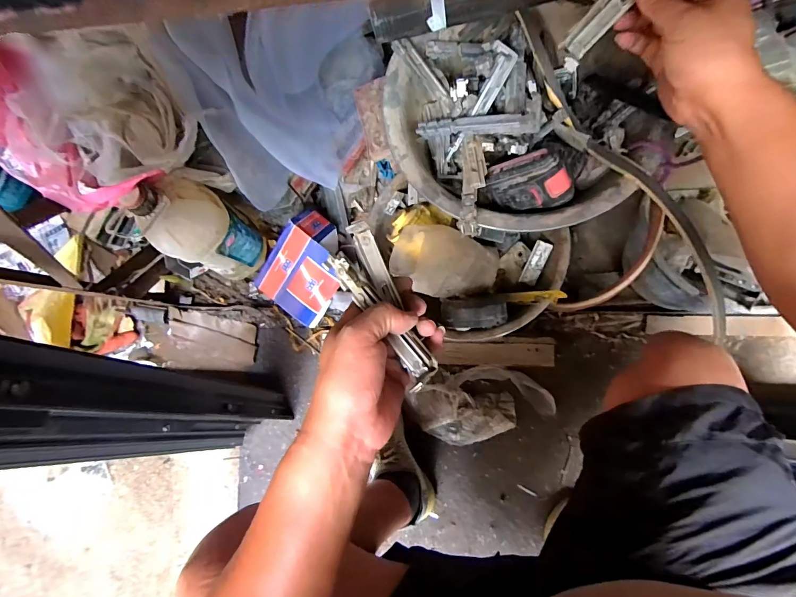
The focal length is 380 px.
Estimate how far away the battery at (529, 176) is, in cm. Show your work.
Endpoints: (485, 180), (573, 180)
Physical span ≈ 11.6 cm
Apparent span = 573 - 485 = 88 px
Depth = focal length · physical span / apparent span = 380 · 11.6 / 88 = 50.1 cm
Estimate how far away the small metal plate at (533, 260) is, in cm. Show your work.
Endpoints: (546, 242), (525, 284)
Physical span ≈ 9.2 cm
Apparent span = √((546 - 525)² + (284 - 242)²) = 47 px
Depth = focal length · physical span / apparent span = 380 · 9.2 / 47 = 74.4 cm
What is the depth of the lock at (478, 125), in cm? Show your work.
Endpoints: (418, 126), (541, 124)
Physical span ≈ 16.8 cm
Apparent span = √((541 - 418)² + (126 - 124)²) = 123 px
Depth = focal length · physical span / apparent span = 380 · 16.8 / 123 = 51.9 cm
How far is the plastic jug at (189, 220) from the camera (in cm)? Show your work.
Endpoints: (138, 194), (265, 258)
Physical span ≈ 28.5 cm
Apparent span = √((265 - 138)² + (258 - 194)²) = 142 px
Depth = focal length · physical span / apparent span = 380 · 28.5 / 142 = 76.3 cm
